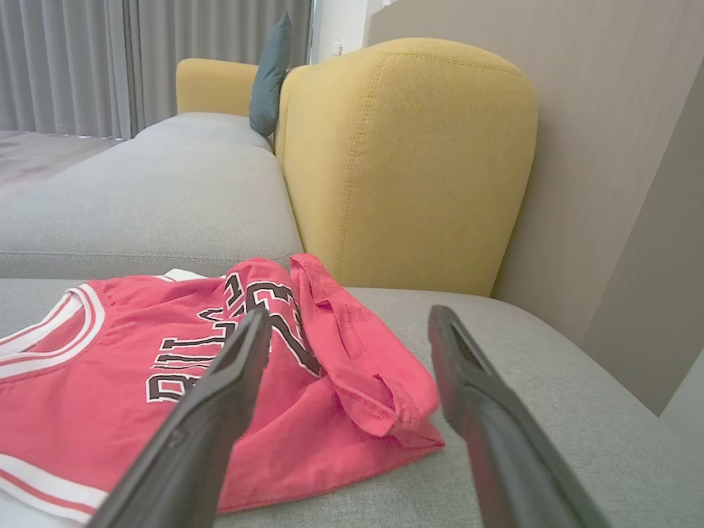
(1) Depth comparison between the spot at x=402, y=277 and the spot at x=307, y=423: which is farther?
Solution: spot at x=402, y=277
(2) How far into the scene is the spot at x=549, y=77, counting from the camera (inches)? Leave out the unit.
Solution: 24.1
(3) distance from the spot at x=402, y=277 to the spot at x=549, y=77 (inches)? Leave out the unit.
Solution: 14.9
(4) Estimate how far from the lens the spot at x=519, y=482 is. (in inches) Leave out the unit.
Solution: 2.3
